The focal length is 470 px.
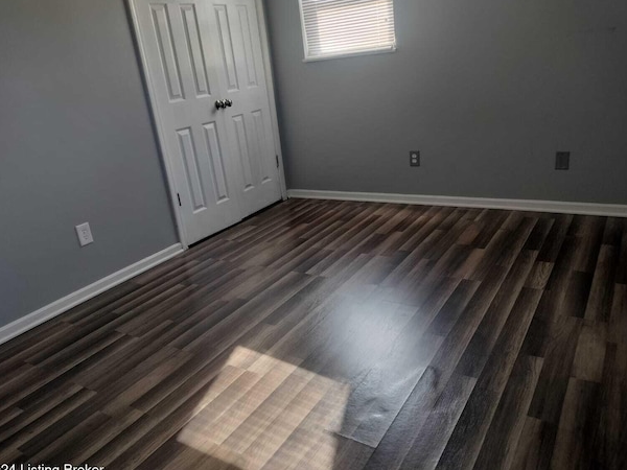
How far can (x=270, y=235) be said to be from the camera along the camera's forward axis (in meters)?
3.50

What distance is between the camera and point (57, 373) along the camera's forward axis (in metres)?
2.12

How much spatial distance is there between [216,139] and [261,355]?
80.5 inches

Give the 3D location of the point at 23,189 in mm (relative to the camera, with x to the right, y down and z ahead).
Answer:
(-1522, -238, 2469)

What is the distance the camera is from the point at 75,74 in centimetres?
266

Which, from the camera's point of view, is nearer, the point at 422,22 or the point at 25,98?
the point at 25,98

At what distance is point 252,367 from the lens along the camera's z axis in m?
1.97

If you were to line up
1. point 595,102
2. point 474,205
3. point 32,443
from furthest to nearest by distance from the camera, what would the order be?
point 474,205 > point 595,102 > point 32,443

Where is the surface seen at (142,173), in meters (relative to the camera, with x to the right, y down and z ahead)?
(-1.11, -0.40, 3.07)

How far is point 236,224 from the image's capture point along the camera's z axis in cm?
384

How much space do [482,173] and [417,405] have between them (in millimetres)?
2240

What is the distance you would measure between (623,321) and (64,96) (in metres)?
2.94

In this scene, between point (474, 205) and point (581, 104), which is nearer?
point (581, 104)

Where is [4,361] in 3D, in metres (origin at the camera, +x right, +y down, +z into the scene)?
(-1.50, 0.62, 2.27)

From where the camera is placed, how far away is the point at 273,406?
1729 mm

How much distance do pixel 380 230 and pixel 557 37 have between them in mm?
1603

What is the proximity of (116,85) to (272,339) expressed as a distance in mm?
1863

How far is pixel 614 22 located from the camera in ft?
9.07

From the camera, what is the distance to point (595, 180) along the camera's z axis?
120 inches

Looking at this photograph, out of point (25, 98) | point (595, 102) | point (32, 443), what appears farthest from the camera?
point (595, 102)

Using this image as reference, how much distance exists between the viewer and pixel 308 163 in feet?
13.8

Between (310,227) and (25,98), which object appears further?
(310,227)

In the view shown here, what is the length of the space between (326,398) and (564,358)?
90 cm
